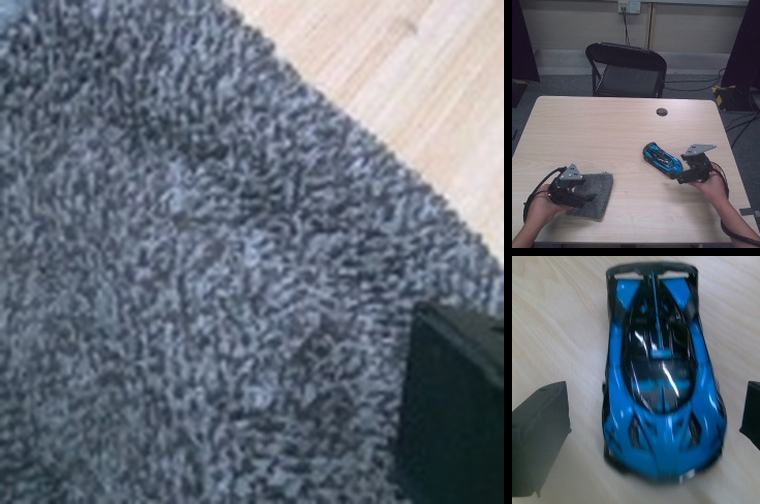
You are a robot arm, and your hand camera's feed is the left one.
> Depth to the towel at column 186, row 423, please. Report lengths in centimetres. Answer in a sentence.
Along the camera's viewing axis, the towel at column 186, row 423 is 10.8 centimeters out.
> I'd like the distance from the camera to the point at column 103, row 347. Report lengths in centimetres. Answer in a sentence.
The depth of the point at column 103, row 347 is 11.6 centimeters.
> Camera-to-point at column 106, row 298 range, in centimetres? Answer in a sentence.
The camera is separated from the point at column 106, row 298 by 11.9 centimeters.
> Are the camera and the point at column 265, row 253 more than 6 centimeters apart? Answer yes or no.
Yes.
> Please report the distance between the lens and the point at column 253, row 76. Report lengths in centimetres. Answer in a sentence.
From the viewpoint of this photo, the point at column 253, row 76 is 12.6 centimeters away.
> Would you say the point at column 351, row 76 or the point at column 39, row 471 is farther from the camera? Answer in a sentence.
Seen from the camera, of the point at column 351, row 76 and the point at column 39, row 471 the further one is the point at column 351, row 76.
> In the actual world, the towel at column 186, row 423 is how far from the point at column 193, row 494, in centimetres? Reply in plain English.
Straight-line distance, the towel at column 186, row 423 to the point at column 193, row 494: 1.0 centimeters.
